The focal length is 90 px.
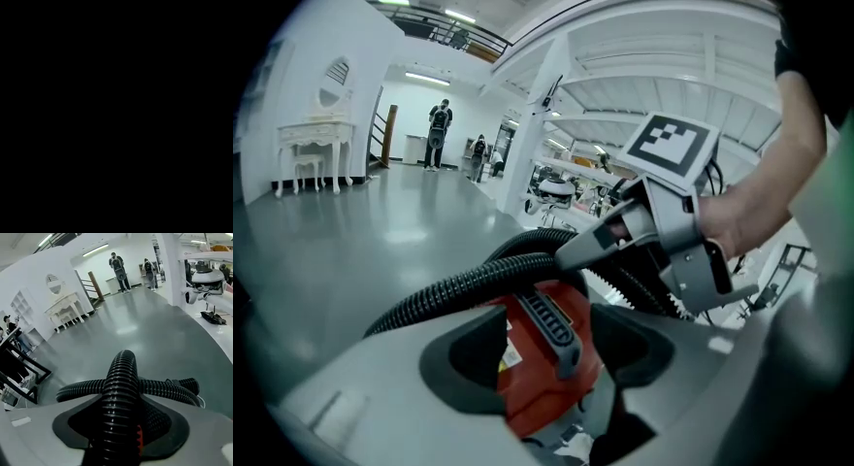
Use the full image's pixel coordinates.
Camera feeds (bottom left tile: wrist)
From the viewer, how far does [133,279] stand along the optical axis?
3646 mm

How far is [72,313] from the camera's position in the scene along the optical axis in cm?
224.8

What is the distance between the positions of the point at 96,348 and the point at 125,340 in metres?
0.387

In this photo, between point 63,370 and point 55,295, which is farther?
point 55,295

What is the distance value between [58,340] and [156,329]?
2.124 m

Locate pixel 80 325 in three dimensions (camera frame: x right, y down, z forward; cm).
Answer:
(-87.4, -58.6, 205.2)

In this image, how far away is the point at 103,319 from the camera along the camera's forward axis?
1.783 metres

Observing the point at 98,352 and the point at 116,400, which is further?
the point at 98,352

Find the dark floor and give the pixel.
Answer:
(167,344)

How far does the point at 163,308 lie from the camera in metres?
1.259

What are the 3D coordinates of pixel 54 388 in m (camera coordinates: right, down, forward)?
(-0.728, 0.454, 0.870)

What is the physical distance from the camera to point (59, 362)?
122.2 cm

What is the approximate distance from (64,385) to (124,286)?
13.224ft

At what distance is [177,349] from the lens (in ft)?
2.193

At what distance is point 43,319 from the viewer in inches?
94.07

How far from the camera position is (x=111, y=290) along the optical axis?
3.803m

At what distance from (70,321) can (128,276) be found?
3.513 metres

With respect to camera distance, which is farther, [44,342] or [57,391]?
[44,342]
